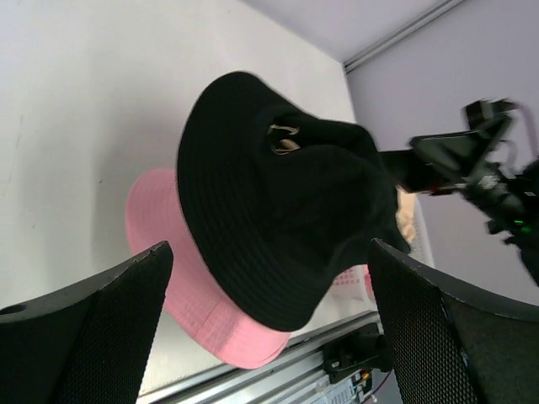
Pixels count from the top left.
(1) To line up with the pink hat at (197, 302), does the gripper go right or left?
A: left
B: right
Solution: A
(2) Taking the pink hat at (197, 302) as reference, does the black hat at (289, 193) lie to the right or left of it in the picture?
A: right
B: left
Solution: A
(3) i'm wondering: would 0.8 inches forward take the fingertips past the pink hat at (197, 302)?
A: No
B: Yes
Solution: A
